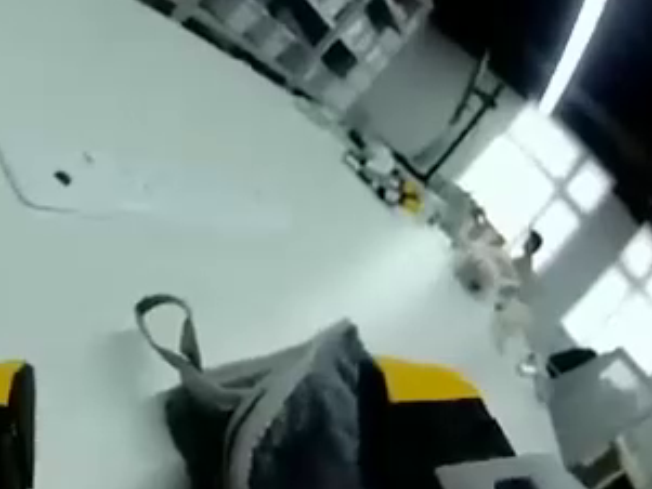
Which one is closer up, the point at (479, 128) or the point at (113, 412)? The point at (113, 412).
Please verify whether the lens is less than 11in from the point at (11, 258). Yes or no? Yes.
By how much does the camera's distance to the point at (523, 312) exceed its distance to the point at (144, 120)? 23.8in.
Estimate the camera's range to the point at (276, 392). 5.6in.
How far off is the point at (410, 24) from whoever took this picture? 178.2in.
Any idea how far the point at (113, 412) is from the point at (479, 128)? 236.5in.
